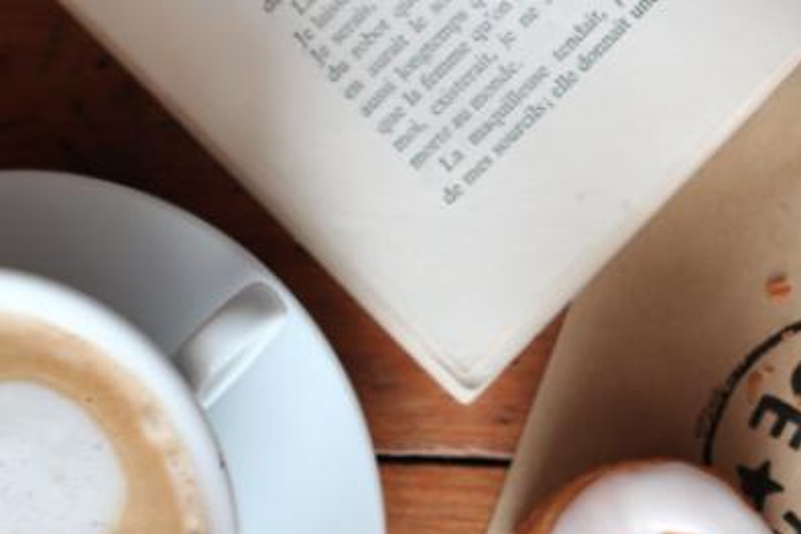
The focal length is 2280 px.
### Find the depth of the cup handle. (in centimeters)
44.4

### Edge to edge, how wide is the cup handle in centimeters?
1.2

